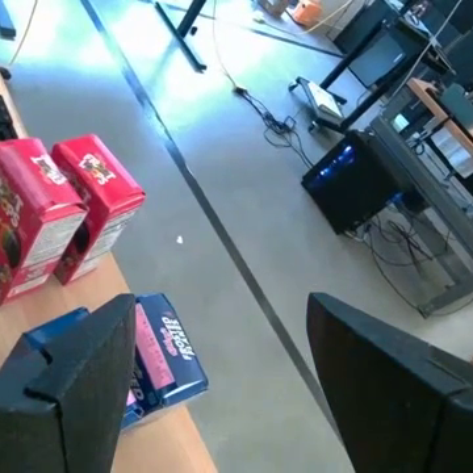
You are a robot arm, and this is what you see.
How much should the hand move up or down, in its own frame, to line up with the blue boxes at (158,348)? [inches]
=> It's 4.1 inches down in the gripper's frame.
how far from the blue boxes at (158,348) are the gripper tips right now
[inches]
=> My estimate: 6.6 inches.
